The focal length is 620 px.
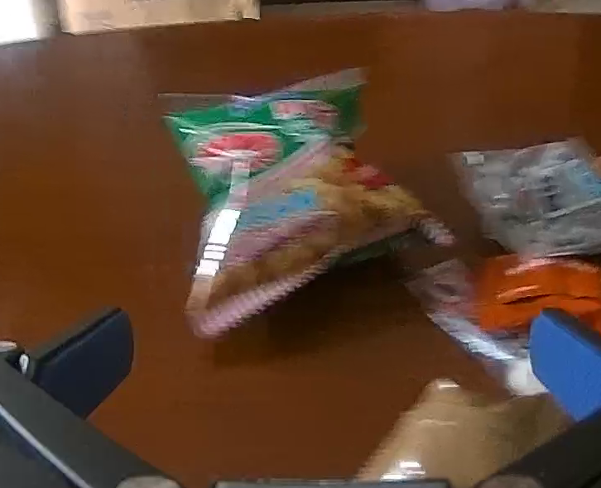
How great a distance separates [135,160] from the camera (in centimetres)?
38.0

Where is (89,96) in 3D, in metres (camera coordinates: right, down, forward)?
(-0.166, -0.111, 0.450)

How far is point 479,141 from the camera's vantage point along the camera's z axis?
1.210 feet

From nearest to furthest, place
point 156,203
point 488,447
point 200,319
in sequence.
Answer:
point 488,447 < point 200,319 < point 156,203

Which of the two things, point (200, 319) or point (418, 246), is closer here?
point (200, 319)

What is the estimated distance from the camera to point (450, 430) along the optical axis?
19.0 cm

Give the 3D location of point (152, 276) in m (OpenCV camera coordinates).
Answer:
(-0.073, 0.017, 0.300)

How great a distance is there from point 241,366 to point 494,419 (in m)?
0.11

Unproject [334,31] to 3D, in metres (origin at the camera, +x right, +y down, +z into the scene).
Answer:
(0.029, -0.181, 0.504)

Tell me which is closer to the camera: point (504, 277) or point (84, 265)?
point (504, 277)

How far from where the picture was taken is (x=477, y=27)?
49.9 cm

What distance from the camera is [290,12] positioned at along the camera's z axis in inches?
68.19

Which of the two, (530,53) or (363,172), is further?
(530,53)

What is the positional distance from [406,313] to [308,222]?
0.201 feet

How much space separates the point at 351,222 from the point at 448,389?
0.09 metres

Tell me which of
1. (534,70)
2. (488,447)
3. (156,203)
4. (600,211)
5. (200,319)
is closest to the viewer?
(488,447)

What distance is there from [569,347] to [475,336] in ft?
0.43

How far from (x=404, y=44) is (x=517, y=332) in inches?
12.47

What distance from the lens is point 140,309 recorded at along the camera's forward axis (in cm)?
28.4

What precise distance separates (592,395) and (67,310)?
24.6 centimetres

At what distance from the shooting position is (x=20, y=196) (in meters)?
0.36

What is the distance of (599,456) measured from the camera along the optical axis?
0.07 metres

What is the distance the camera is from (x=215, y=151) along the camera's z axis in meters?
0.28
